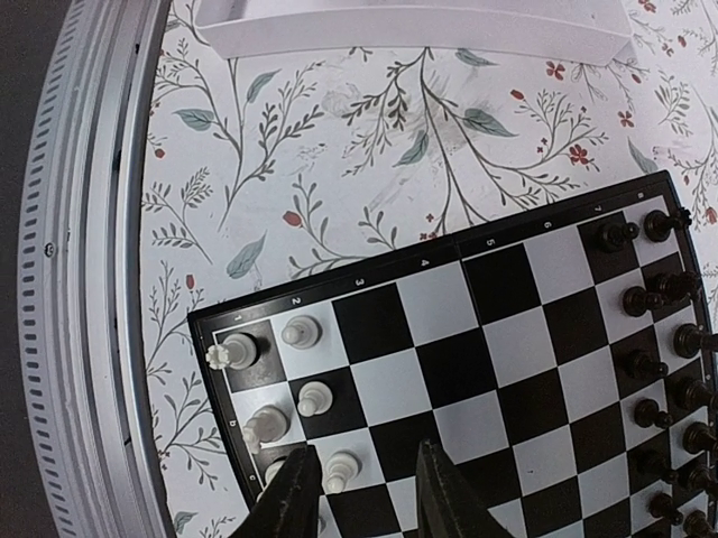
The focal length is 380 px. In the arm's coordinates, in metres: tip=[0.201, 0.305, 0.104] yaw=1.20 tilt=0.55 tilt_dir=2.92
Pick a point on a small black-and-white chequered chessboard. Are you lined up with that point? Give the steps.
Small black-and-white chequered chessboard: at (479, 341)
Spot straight below the gripper: (379, 396)
Error right in the image ≈ 0.048 m
Error up in the image ≈ 0.024 m
Image right, in the arm's axes = (cos(yaw), sin(yaw)) = (cos(1.20), sin(1.20)) = (0.362, 0.932)
Image up, in the arm's axes = (-sin(yaw), cos(yaw)) = (-0.932, 0.362)
Move = error right × image right + error up × image up = 0.048 × (0.362, 0.932) + 0.024 × (-0.932, 0.362) = (-0.005, 0.053) m
Target = tip + move = (0.201, 0.305) + (-0.005, 0.053) = (0.196, 0.358) m
Distance to move = √((-0.005)² + 0.053²) = 0.053 m
Lined up (within 0.02 m)? 0.053 ≥ 0.02, so no
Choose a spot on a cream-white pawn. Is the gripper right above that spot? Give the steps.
Cream-white pawn: at (342, 470)
Spot straight below the gripper: (379, 396)
Error right in the image ≈ -0.017 m
Error up in the image ≈ -0.036 m
Image right, in the arm's axes = (cos(yaw), sin(yaw)) = (cos(1.20), sin(1.20)) = (0.362, 0.932)
Image up, in the arm's axes = (-sin(yaw), cos(yaw)) = (-0.932, 0.362)
Move = error right × image right + error up × image up = -0.017 × (0.362, 0.932) + (-0.036) × (-0.932, 0.362) = (0.027, -0.029) m
Target = tip + move = (0.201, 0.305) + (0.027, -0.029) = (0.228, 0.276) m
Distance to move = √(0.027² + (-0.029)²) = 0.040 m
Lined up (within 0.02 m)? 0.040 ≥ 0.02, so no
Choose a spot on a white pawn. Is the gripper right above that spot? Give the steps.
White pawn: at (315, 395)
Spot straight below the gripper: (379, 396)
Error right in the image ≈ -0.028 m
Error up in the image ≈ 0.002 m
Image right, in the arm's axes = (cos(yaw), sin(yaw)) = (cos(1.20), sin(1.20)) = (0.362, 0.932)
Image up, in the arm's axes = (-sin(yaw), cos(yaw)) = (-0.932, 0.362)
Move = error right × image right + error up × image up = -0.028 × (0.362, 0.932) + 0.002 × (-0.932, 0.362) = (-0.012, -0.025) m
Target = tip + move = (0.201, 0.305) + (-0.012, -0.025) = (0.189, 0.280) m
Distance to move = √((-0.012)² + (-0.025)²) = 0.028 m
Lined up (within 0.02 m)? 0.028 ≥ 0.02, so no
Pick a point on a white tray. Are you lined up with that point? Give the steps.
White tray: at (579, 30)
Spot straight below the gripper: (379, 396)
Error right in the image ≈ 0.121 m
Error up in the image ≈ 0.190 m
Image right, in the arm's axes = (cos(yaw), sin(yaw)) = (cos(1.20), sin(1.20)) = (0.362, 0.932)
Image up, in the arm's axes = (-sin(yaw), cos(yaw)) = (-0.932, 0.362)
Move = error right × image right + error up × image up = 0.121 × (0.362, 0.932) + 0.190 × (-0.932, 0.362) = (-0.133, 0.182) m
Target = tip + move = (0.201, 0.305) + (-0.133, 0.182) = (0.068, 0.487) m
Distance to move = √((-0.133)² + 0.182²) = 0.225 m
Lined up (within 0.02 m)? 0.225 ≥ 0.02, so no
